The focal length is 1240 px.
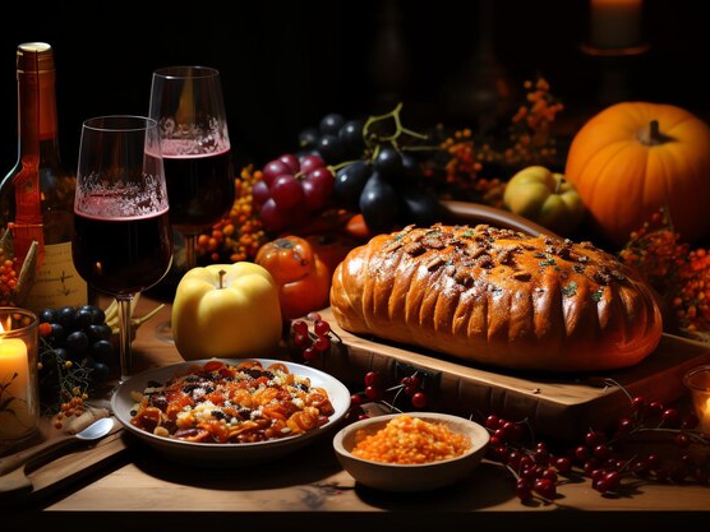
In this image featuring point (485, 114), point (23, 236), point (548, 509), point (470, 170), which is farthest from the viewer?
point (485, 114)

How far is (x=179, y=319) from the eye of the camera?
2266 millimetres

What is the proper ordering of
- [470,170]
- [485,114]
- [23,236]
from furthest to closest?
[485,114]
[470,170]
[23,236]

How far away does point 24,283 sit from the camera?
215 centimetres

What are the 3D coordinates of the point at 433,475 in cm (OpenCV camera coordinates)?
(11, 30, 179)

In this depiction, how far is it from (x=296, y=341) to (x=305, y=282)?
299 millimetres

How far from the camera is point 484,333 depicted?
203 cm

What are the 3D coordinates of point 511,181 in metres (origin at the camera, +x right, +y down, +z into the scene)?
(0.36, -0.19, 2.85)

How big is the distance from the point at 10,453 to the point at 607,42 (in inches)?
88.2

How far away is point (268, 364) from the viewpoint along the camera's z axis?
217 centimetres

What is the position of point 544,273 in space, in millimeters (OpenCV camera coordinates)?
(314, 13, 2054)

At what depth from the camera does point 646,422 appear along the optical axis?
204 centimetres

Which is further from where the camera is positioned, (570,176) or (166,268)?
(570,176)

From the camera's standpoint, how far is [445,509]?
70.2 inches

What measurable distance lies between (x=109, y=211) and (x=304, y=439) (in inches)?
18.7

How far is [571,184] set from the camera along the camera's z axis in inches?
114

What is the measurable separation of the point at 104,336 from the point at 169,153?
0.35m

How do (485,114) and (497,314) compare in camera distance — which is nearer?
(497,314)

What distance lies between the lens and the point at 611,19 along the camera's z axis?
11.6ft

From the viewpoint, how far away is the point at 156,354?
2.37 meters

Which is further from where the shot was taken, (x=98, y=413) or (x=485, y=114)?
(x=485, y=114)

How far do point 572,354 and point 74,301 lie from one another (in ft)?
3.02

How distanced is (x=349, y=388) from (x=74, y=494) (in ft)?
1.92
